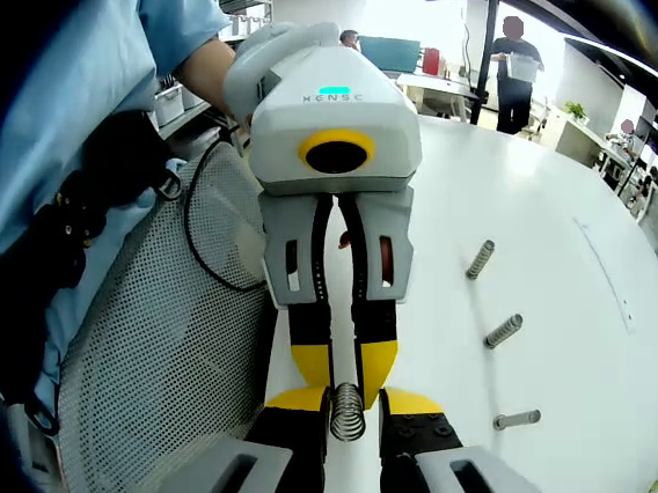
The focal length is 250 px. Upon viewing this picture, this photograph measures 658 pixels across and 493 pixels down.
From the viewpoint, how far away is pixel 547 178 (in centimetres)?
44.4

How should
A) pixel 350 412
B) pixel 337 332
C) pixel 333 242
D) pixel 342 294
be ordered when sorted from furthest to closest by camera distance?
pixel 333 242 > pixel 342 294 > pixel 337 332 > pixel 350 412

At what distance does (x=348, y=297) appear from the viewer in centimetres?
25.6

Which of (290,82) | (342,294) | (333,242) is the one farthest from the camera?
(333,242)

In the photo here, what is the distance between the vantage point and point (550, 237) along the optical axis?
302 mm

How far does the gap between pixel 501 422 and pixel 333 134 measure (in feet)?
0.847

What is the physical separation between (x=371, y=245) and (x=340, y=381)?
0.141 m

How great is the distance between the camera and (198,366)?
0.184m

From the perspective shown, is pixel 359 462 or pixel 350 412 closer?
pixel 350 412

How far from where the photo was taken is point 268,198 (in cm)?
13.1

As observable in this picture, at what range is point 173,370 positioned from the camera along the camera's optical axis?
0.162 m

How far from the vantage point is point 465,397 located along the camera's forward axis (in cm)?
17.3

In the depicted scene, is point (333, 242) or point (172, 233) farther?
point (333, 242)

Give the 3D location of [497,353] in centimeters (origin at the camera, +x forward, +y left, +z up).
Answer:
(19.6, -17.6, -11.0)

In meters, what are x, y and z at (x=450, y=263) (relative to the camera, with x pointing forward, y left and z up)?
(0.279, -0.150, -0.019)

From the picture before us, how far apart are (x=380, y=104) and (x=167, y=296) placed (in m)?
0.216

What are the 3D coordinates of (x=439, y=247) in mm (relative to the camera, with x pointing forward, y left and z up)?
(297, -143, 1)

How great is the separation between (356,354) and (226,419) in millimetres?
164

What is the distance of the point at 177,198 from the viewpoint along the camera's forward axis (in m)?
0.207

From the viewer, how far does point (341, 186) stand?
0.118 meters

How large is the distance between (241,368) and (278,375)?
0.047m

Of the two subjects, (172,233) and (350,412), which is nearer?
(350,412)

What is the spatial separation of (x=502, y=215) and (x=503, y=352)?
9.59 inches
